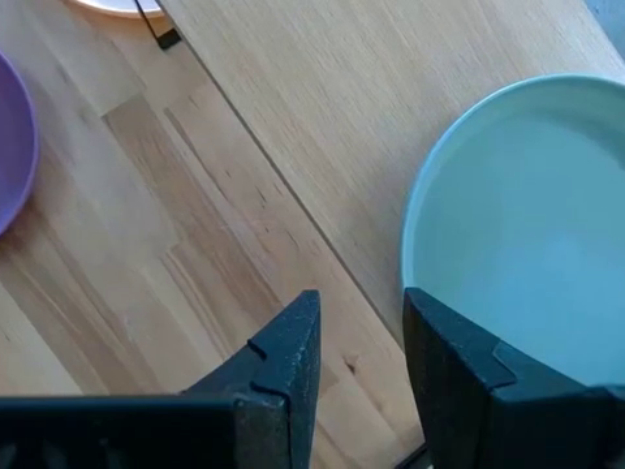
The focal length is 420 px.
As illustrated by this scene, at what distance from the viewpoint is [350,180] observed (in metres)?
0.210

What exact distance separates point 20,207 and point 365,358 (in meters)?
0.289

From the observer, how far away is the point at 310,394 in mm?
78

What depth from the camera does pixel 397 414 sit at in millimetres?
356

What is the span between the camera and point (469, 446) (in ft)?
0.222

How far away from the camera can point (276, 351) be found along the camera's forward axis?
7.1 centimetres

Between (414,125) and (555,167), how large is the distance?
0.262ft

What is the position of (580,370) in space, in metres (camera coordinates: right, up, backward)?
(0.142, -0.072, -0.217)

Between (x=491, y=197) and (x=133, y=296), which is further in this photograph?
(x=133, y=296)

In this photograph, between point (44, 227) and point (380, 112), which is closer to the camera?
point (380, 112)

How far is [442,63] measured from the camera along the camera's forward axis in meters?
0.219

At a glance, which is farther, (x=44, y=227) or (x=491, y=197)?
(x=44, y=227)

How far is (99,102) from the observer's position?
0.342 meters

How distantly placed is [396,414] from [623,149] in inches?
10.20

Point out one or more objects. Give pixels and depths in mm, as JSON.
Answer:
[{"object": "pale green plate", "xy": [564, 235], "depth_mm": 220}]

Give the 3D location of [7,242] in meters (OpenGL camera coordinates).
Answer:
(-0.236, -0.007, -0.330)

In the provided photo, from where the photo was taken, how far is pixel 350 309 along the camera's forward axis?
14.02 inches

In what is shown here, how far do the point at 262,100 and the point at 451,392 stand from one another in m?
0.171
